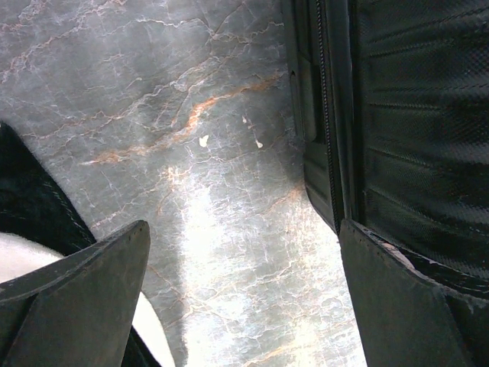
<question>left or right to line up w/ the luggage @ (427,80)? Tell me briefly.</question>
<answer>With respect to the fingers, the luggage @ (427,80) is located on the right.</answer>
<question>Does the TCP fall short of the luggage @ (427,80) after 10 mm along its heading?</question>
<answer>Yes</answer>
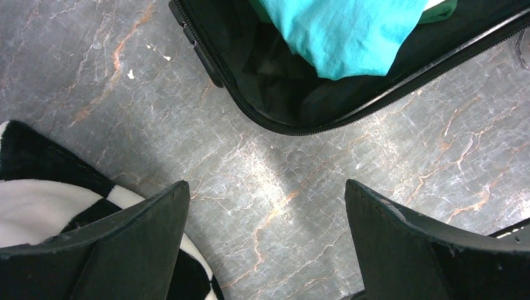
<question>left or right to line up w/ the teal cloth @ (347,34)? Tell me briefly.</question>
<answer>With respect to the fingers, the teal cloth @ (347,34) is located on the right.</answer>
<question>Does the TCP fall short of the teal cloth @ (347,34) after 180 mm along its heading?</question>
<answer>No</answer>
